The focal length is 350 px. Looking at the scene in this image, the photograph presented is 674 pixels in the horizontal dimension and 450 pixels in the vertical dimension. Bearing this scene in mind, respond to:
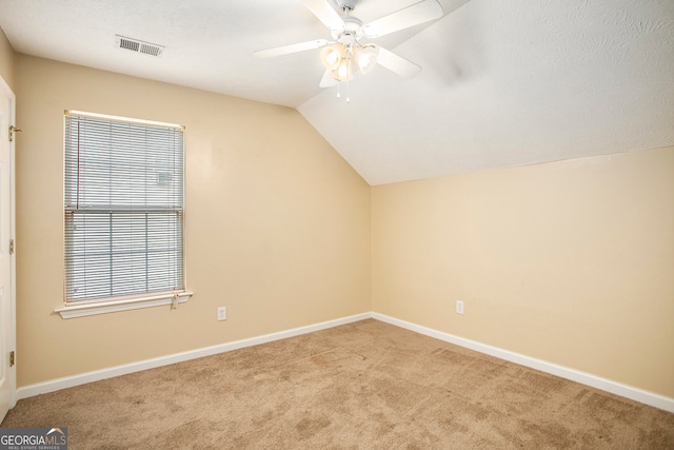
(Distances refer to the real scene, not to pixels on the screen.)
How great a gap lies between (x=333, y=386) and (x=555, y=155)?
7.83 feet

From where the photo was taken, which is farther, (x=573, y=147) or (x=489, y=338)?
(x=489, y=338)

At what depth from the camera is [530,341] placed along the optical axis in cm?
289

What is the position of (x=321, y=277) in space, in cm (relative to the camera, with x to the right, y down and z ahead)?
(-17, 59, 393)

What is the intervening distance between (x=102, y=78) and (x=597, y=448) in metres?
4.01

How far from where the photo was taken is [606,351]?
2484 mm

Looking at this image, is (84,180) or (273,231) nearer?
(84,180)

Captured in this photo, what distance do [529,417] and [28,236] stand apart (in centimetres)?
350

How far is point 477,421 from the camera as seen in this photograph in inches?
83.3

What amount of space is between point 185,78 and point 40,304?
2.00 meters

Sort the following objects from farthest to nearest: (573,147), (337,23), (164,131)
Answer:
(164,131) > (573,147) > (337,23)

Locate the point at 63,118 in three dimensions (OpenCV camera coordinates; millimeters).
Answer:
(-1994, -776, 2576)

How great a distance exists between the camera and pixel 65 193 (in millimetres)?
2600

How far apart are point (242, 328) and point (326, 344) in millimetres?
825

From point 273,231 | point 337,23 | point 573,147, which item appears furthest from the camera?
point 273,231

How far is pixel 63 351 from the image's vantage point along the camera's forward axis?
8.47 ft

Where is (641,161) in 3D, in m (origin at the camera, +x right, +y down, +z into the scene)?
(2.00, -0.41, 2.32)

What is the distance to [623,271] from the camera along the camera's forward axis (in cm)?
241

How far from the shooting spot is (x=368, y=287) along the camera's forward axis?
4.36 metres

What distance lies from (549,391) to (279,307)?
2.38 meters

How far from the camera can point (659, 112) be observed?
2.03m

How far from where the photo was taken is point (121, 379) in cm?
269

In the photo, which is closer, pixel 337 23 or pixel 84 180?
pixel 337 23
